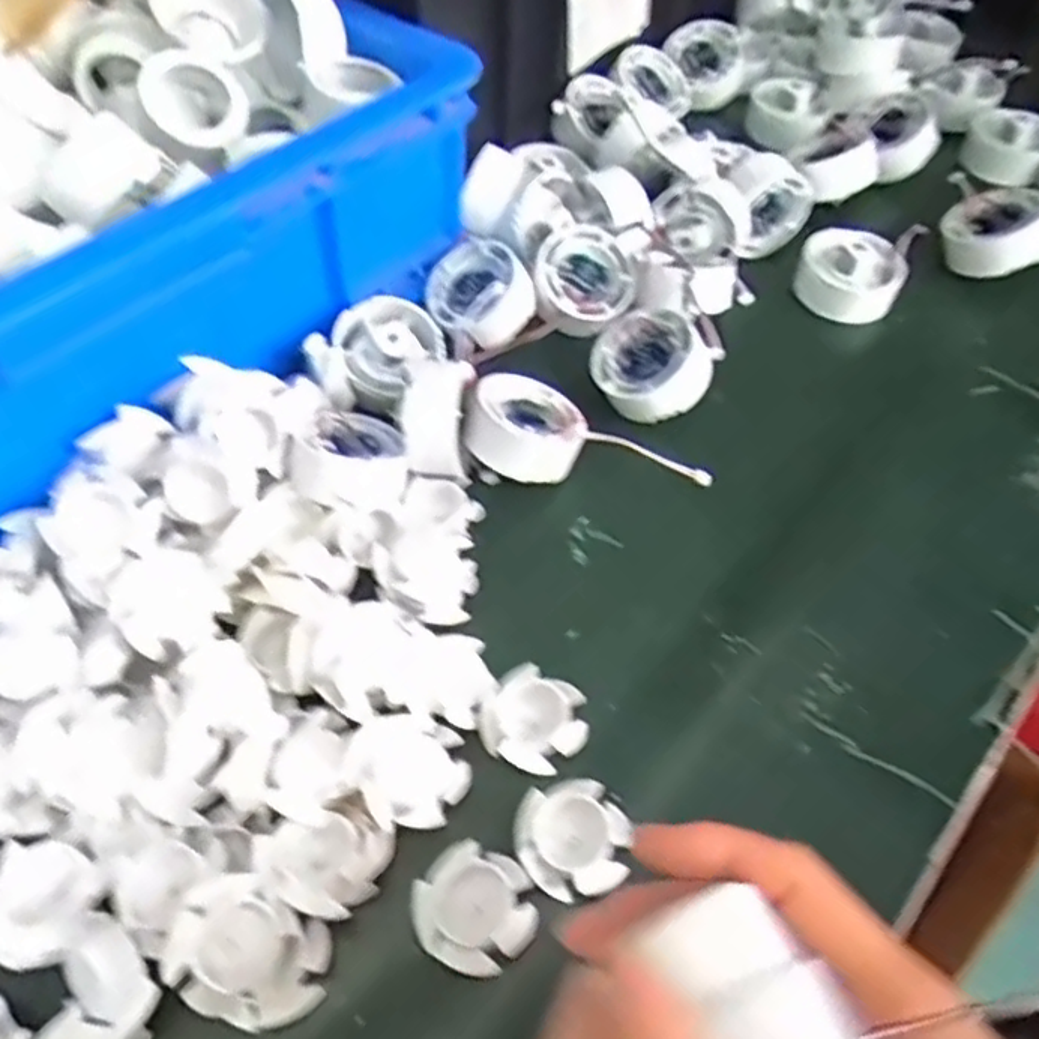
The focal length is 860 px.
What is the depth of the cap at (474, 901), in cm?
30.7
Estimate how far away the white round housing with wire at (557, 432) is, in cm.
40.7
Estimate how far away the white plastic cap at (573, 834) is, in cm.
31.8
